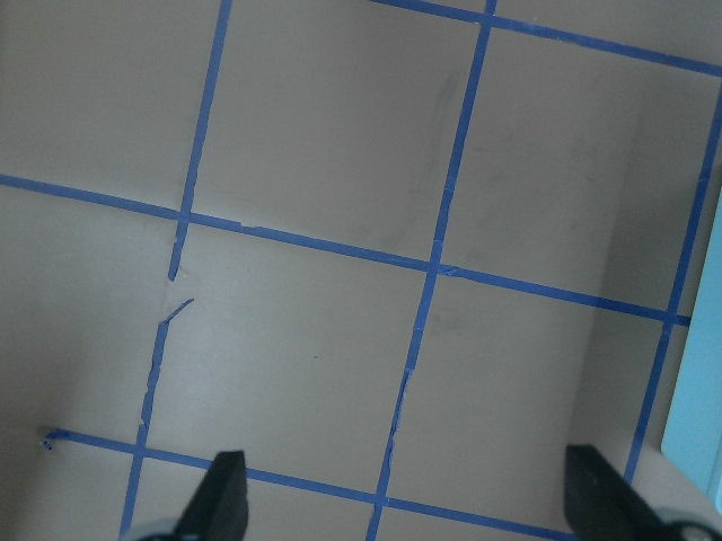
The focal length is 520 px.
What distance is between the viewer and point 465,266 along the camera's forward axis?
1.681 ft

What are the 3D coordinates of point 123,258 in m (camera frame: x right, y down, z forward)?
(-0.239, -0.008, 0.510)

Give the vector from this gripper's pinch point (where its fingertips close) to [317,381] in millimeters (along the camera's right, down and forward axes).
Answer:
(-61, 54, 361)

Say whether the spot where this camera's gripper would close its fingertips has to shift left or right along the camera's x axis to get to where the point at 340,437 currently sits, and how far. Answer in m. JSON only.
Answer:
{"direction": "left", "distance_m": 0.039}

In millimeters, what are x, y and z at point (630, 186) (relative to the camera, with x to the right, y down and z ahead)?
(255, -78, 507)

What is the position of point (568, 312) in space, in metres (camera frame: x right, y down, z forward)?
(0.198, 0.045, 0.516)

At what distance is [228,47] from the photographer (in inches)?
19.53

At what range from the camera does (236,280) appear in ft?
1.681

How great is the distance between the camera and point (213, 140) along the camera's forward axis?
1.648ft

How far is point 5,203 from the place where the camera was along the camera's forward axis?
0.505 metres

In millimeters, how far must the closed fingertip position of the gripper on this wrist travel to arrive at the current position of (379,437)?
382

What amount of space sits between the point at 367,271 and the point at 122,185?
25.2 centimetres

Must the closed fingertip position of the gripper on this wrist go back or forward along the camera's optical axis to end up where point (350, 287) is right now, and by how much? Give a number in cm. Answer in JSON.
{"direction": "forward", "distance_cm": 35.4}

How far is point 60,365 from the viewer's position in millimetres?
517

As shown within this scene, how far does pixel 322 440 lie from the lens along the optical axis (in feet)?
1.720

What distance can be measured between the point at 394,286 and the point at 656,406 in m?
0.290

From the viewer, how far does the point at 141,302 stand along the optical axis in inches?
20.21

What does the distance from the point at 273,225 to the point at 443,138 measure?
0.186 meters

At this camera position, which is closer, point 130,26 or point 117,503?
point 130,26

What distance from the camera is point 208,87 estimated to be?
49.9 centimetres

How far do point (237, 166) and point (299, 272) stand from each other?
0.119 m

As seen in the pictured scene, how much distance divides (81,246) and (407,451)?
0.381 m

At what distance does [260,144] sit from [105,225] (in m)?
0.171
